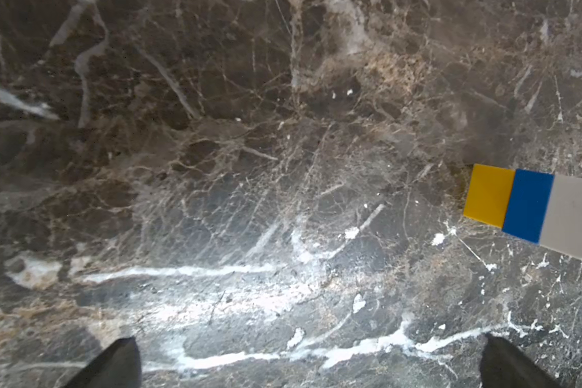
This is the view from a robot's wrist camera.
depth to the blue block located at (533,183) = 16.8 centimeters
the blue block located at (533,183) real-world length = 3.1 centimeters
